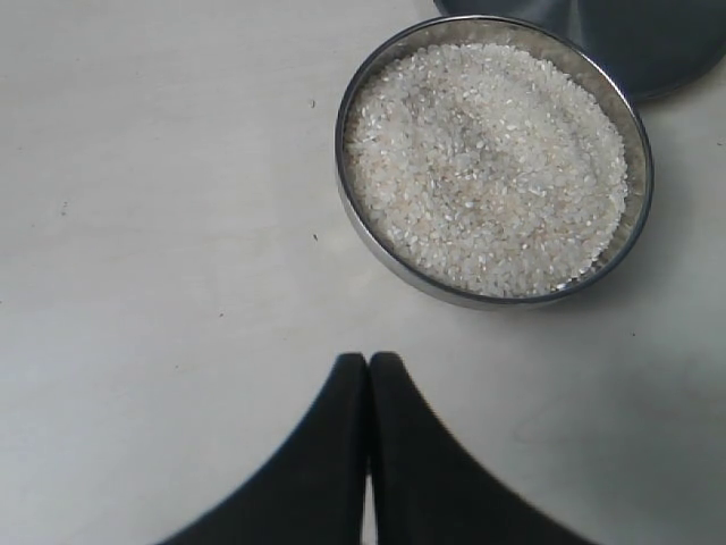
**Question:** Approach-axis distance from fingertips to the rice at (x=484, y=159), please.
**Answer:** 14.5cm

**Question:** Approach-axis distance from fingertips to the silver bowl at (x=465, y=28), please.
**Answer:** 18.3cm

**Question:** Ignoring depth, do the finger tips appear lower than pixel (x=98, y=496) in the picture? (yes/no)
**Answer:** no

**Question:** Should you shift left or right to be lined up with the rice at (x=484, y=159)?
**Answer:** right

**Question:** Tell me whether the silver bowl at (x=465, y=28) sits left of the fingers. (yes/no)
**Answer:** no

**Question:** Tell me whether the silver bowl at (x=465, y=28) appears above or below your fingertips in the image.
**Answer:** above

